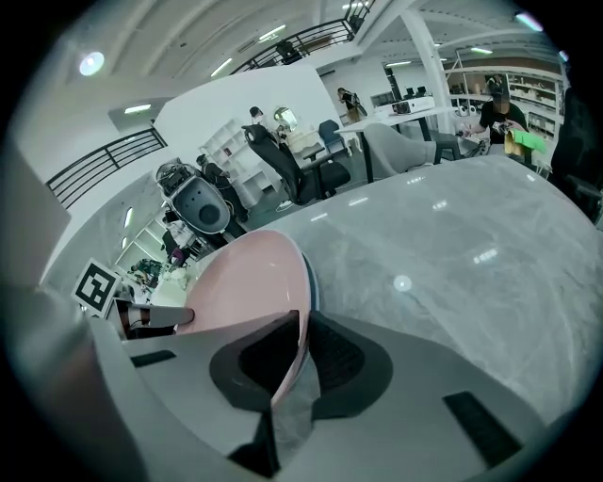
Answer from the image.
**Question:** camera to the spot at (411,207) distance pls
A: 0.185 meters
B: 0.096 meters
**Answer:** A

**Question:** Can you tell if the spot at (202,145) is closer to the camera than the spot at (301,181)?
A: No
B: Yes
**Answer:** A

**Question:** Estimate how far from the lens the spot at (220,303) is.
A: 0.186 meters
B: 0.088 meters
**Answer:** A

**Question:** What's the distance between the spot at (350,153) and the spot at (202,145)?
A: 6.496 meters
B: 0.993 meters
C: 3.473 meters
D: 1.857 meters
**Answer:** C

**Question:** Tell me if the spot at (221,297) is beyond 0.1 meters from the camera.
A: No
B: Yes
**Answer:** B

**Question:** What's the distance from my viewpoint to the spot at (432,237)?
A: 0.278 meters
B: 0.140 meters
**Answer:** B

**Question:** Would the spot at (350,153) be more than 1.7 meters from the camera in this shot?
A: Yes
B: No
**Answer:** A

